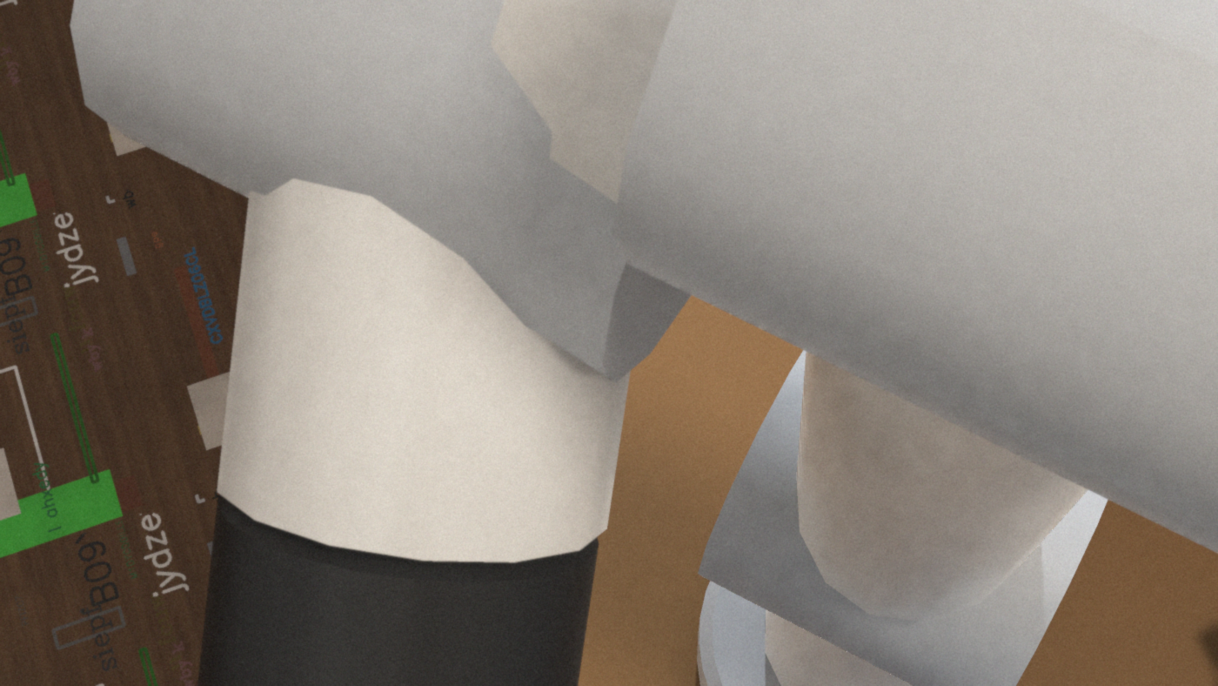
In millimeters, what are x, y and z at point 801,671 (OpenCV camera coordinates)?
(56, 96, 602)

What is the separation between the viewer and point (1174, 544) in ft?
2.265

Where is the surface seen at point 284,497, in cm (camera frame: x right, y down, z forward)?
(-4.3, 2.1, 27.5)

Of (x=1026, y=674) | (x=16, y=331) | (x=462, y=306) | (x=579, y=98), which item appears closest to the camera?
(x=579, y=98)

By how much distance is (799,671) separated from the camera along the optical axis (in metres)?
0.604

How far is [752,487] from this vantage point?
49.0cm

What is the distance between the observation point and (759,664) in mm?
643

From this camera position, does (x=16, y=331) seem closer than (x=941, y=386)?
No

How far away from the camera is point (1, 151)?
1541 mm

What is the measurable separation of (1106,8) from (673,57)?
43 mm

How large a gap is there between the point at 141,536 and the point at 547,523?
1205 mm

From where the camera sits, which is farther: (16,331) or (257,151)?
(16,331)

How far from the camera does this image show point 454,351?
266 mm

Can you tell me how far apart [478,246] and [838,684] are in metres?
0.354

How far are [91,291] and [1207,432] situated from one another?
4.485 feet

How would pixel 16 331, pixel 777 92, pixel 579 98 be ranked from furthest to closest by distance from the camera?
pixel 16 331, pixel 579 98, pixel 777 92

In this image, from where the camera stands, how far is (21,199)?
152.7 cm

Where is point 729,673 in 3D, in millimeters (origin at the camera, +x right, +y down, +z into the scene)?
(38, 103, 642)

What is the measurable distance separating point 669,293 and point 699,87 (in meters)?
0.081

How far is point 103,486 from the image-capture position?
1450mm

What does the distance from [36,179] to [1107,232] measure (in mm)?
1418

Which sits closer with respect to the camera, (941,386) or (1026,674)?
(941,386)

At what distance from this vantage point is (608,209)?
0.814ft
